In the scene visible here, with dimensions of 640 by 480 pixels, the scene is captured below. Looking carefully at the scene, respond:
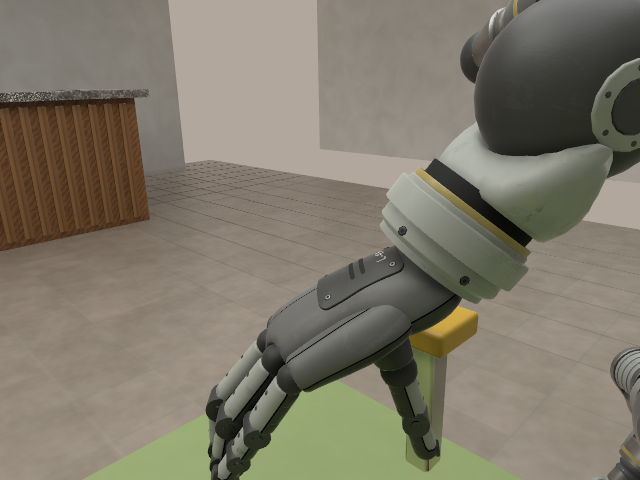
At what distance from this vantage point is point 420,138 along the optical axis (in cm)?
700.4

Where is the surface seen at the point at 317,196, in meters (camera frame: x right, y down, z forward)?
(-0.025, -0.435, 4.926)

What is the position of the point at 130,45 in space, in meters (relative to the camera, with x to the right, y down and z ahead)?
(-2.224, -2.283, 5.789)

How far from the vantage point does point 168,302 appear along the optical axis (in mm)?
2581

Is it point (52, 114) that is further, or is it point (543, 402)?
point (52, 114)

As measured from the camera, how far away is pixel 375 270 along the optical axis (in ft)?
0.68

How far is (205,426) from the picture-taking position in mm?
514

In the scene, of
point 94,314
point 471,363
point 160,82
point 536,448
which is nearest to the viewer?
point 536,448

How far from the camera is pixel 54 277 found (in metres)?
2.96

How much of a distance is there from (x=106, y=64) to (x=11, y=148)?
269.4 cm

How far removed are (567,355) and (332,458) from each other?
1.86 metres

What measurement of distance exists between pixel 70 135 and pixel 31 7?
7.856 feet

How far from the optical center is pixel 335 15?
298.23 inches

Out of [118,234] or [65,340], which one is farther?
[118,234]

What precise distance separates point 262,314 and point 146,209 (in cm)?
218.7

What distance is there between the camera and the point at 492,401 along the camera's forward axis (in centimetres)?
173.4

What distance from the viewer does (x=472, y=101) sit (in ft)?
20.77

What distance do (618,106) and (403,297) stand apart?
99mm

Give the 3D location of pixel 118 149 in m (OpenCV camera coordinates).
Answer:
(-1.589, -0.714, 3.890)

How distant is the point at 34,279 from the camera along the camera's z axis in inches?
115.38

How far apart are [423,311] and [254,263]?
296.1 cm

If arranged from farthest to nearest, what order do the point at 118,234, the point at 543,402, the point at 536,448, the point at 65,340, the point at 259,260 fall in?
the point at 118,234 → the point at 259,260 → the point at 65,340 → the point at 543,402 → the point at 536,448

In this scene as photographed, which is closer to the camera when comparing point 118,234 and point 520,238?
point 520,238
